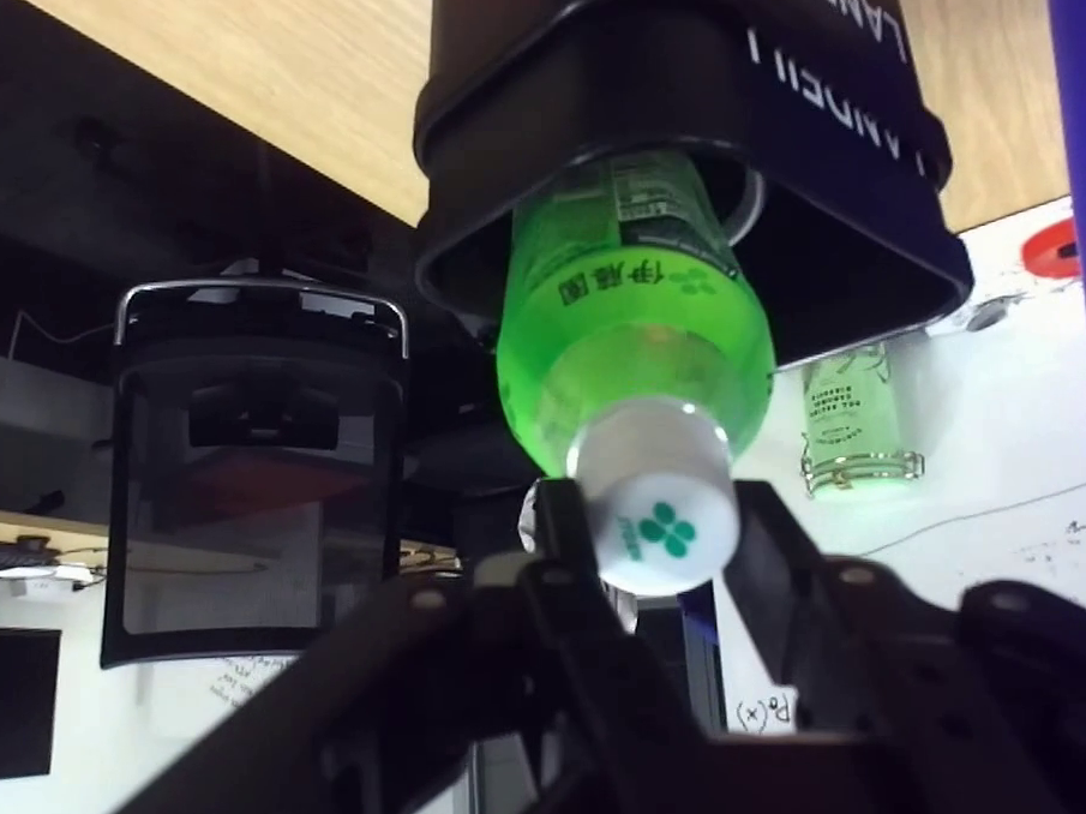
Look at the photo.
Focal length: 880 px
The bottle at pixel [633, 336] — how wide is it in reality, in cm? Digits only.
6.0
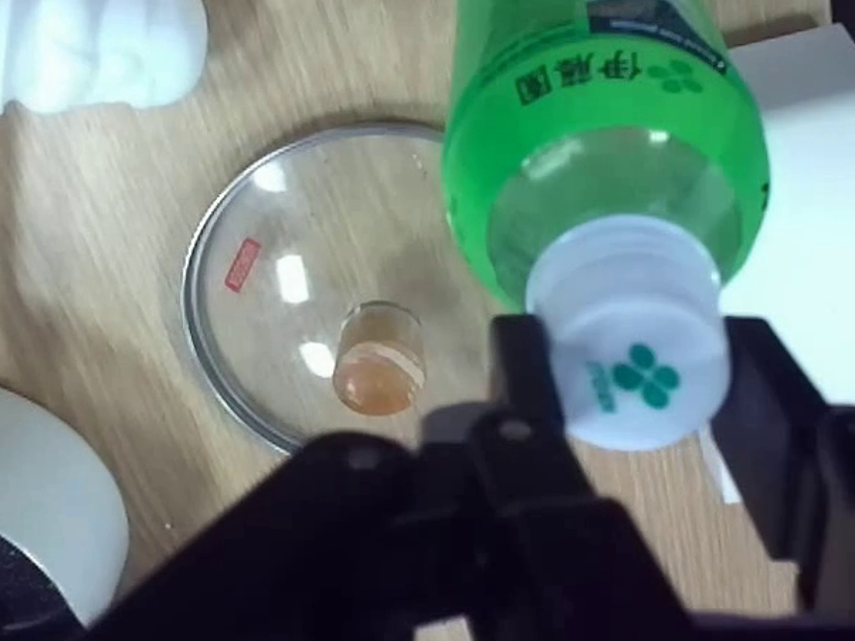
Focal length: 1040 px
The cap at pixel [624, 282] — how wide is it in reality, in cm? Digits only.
2.7
